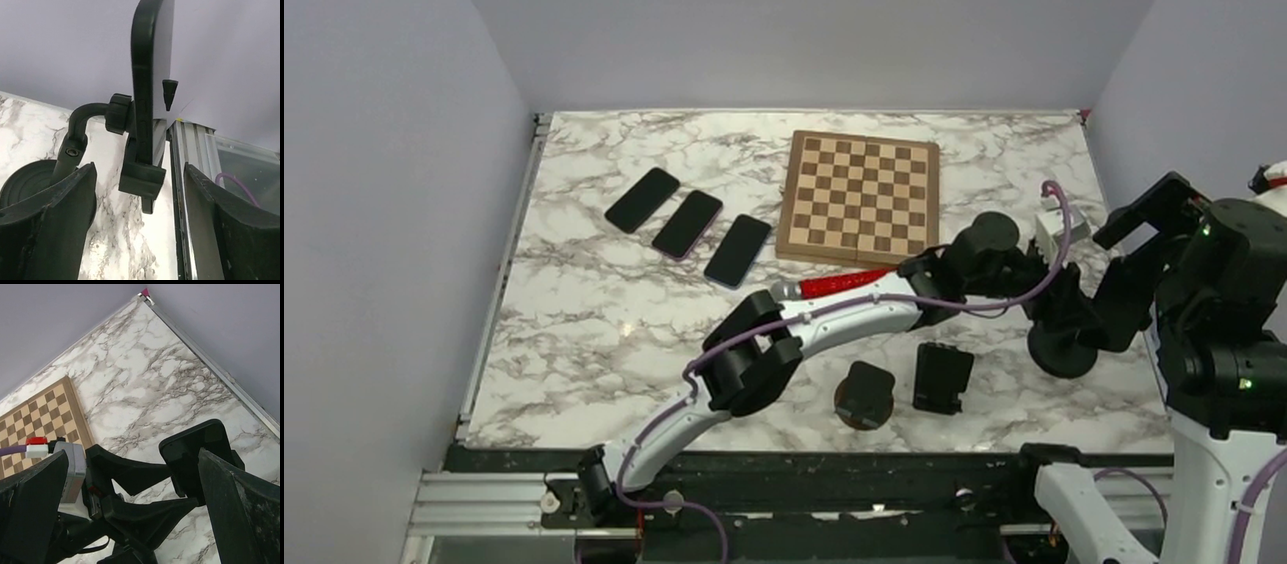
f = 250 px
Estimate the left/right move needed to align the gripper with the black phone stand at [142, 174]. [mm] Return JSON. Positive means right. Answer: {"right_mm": 2}
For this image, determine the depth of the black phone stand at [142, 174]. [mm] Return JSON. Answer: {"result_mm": 130}
